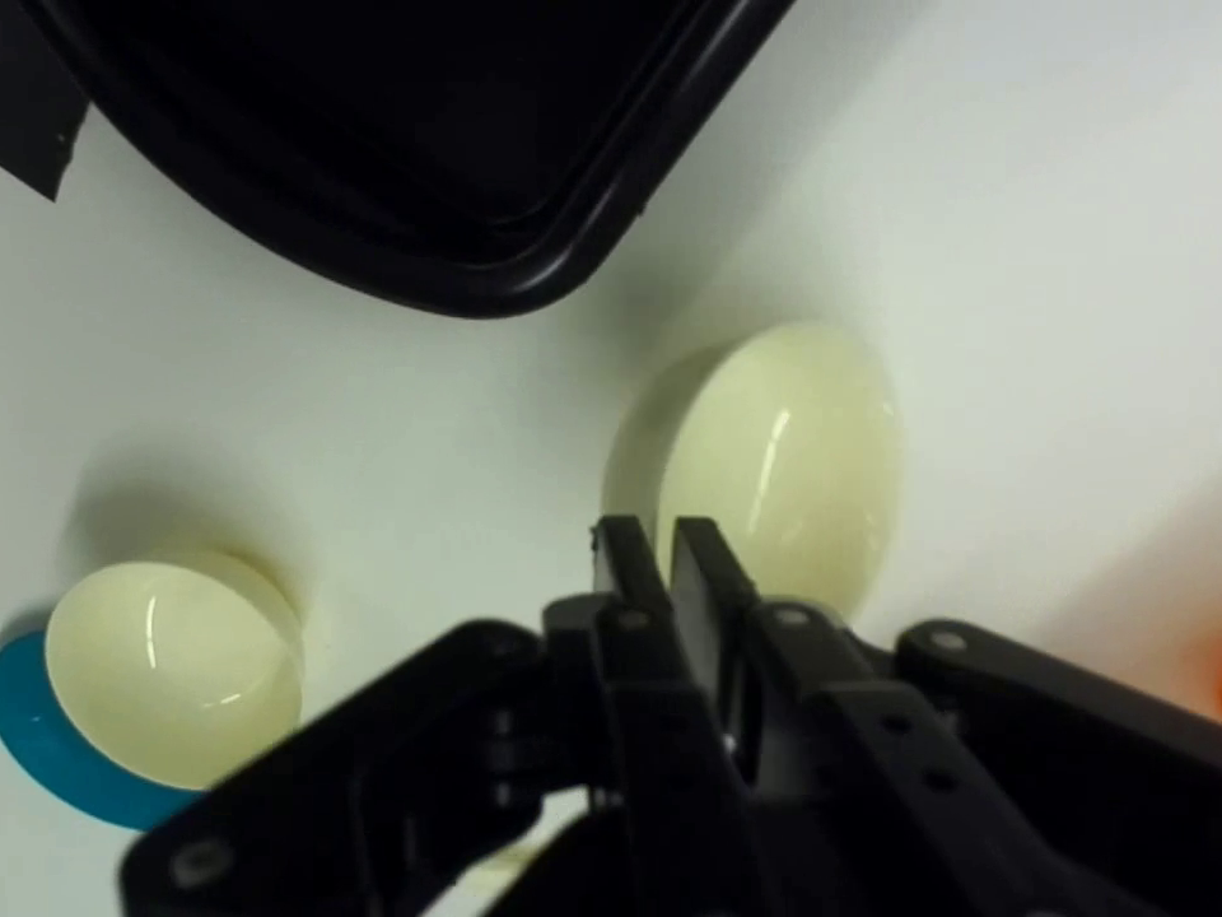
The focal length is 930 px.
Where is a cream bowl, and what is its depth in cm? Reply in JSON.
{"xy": [788, 445], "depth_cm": 24.1}
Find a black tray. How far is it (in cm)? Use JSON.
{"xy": [476, 288], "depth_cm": 21.5}
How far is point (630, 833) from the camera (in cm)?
8.1
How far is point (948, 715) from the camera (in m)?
0.112
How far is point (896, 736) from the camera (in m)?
0.096
